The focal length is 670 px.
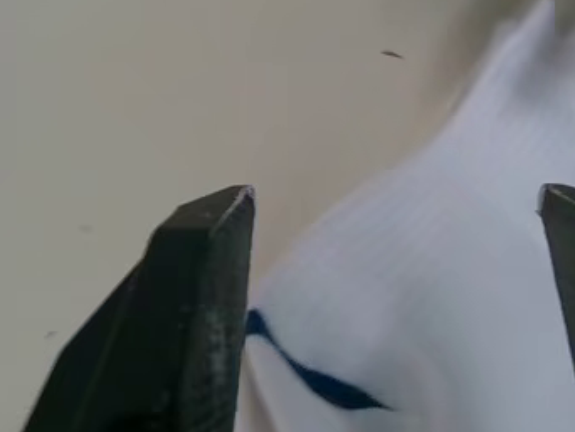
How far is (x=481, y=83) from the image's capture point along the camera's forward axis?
0.230 metres

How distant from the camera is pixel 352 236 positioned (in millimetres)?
184

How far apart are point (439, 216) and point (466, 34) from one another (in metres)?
0.094

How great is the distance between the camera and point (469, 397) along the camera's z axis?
160 millimetres

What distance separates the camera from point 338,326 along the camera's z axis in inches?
6.57

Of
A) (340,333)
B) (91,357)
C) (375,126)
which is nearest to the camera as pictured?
(91,357)

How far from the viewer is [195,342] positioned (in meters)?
0.067

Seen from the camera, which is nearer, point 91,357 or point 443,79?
point 91,357

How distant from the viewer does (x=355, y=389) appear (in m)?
0.158

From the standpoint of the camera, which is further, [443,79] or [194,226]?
[443,79]

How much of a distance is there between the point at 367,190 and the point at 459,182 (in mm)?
29

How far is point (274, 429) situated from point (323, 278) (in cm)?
4.0

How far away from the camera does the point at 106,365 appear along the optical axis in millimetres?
65

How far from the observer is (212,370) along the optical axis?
7.2 centimetres

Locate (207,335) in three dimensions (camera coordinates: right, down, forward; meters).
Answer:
(-0.008, 0.012, 0.070)

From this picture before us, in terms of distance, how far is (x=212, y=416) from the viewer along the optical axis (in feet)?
0.234

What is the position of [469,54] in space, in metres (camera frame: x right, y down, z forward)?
(0.068, -0.060, 0.242)

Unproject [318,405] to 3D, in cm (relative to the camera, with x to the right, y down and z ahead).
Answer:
(0.7, 4.2, 15.5)

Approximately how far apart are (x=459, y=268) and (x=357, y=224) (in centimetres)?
3.0

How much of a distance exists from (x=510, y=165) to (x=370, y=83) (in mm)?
54

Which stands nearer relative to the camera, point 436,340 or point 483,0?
point 436,340

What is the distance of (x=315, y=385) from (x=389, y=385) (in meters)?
0.017

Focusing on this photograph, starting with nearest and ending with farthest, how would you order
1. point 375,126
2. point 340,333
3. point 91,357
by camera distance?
point 91,357 < point 340,333 < point 375,126
